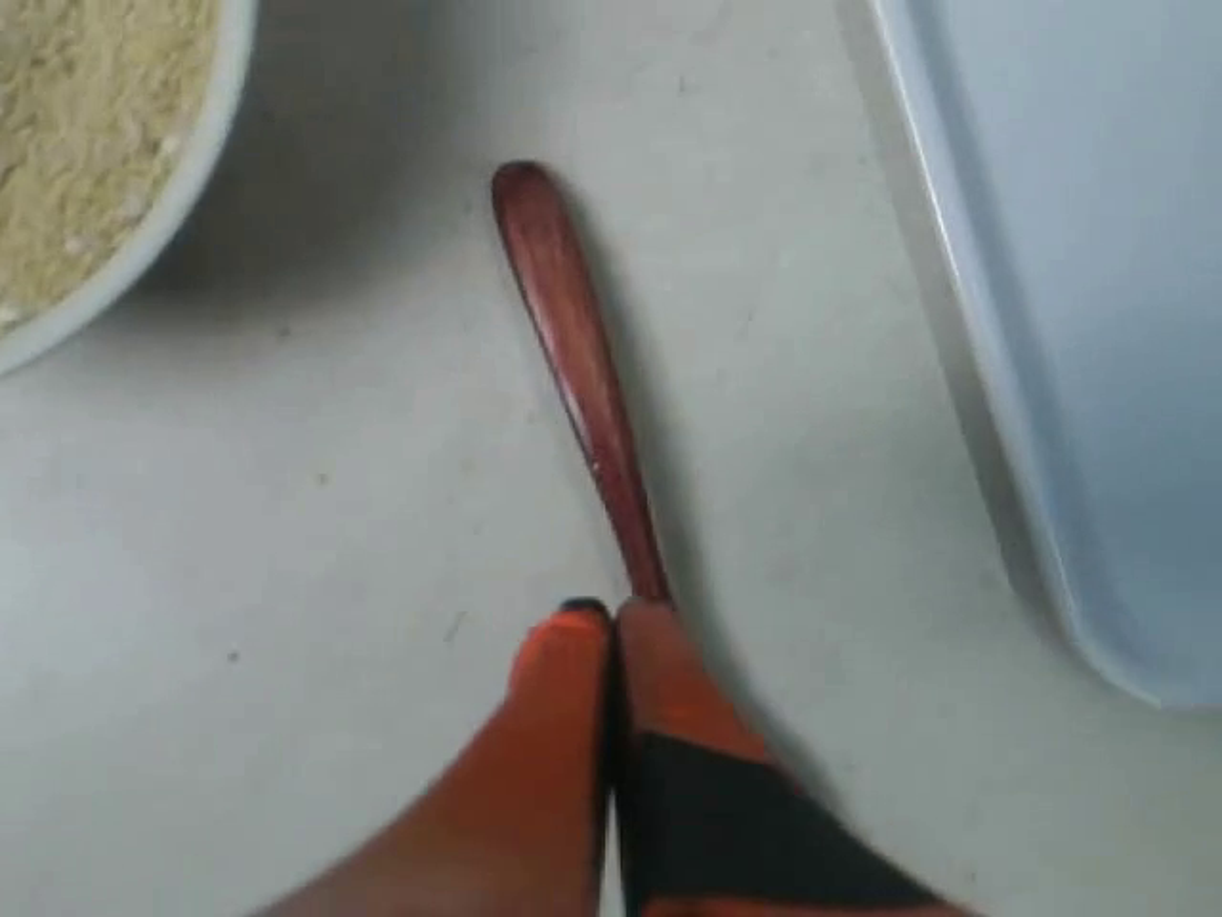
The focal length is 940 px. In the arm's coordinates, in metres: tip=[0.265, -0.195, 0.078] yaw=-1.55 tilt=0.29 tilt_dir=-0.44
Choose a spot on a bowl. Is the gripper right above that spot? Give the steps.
Bowl: pixel (48, 329)
Spot straight below the gripper: (565, 529)
Gap right in the picture: about -0.078 m
Gap up in the picture: about 0.042 m
Picture right, in the arm's axes = (cos(yaw), sin(yaw)) = (cos(-1.55), sin(-1.55)) = (0.021, -1.000)
Picture up, in the arm's axes = (-sin(yaw), cos(yaw)) = (1.000, 0.021)
Move = gap right * picture right + gap up * picture up = -0.078 * (0.021, -1.000) + 0.042 * (1.000, 0.021) = (0.040, 0.079) m
New position = tip + move = (0.265, -0.195) + (0.040, 0.079) = (0.305, -0.116) m
Distance to move = sqrt(0.040^2 + 0.079^2) = 0.089 m
Lined up (within 0.02 m)? 0.089 >= 0.02, so no
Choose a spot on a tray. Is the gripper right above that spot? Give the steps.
Tray: pixel (1066, 119)
Spot straight below the gripper: (565, 529)
Gap right in the picture: about 0.105 m
Gap up in the picture: about 0.087 m
Picture right, in the arm's axes = (cos(yaw), sin(yaw)) = (cos(-1.55), sin(-1.55)) = (0.021, -1.000)
Picture up, in the arm's axes = (-sin(yaw), cos(yaw)) = (1.000, 0.021)
Move = gap right * picture right + gap up * picture up = 0.105 * (0.021, -1.000) + 0.087 * (1.000, 0.021) = (0.089, -0.103) m
New position = tip + move = (0.265, -0.195) + (0.089, -0.103) = (0.354, -0.298) m
Distance to move = sqrt(0.089^2 + (-0.103)^2) = 0.136 m
Lined up (within 0.02 m)? 0.136 >= 0.02, so no
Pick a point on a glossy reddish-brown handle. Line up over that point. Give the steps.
Glossy reddish-brown handle: pixel (537, 228)
Spot straight below the gripper: (565, 529)
Gap right in the picture: about -0.006 m
Gap up in the picture: about 0.062 m
Picture right, in the arm's axes = (cos(yaw), sin(yaw)) = (cos(-1.55), sin(-1.55)) = (0.021, -1.000)
Picture up, in the arm's axes = (-sin(yaw), cos(yaw)) = (1.000, 0.021)
Move = gap right * picture right + gap up * picture up = -0.006 * (0.021, -1.000) + 0.062 * (1.000, 0.021) = (0.062, 0.007) m
New position = tip + move = (0.265, -0.195) + (0.062, 0.007) = (0.327, -0.188) m
Distance to move = sqrt(0.062^2 + 0.007^2) = 0.062 m
Already lined up (within 0.02 m)? 0.062 >= 0.02, so no
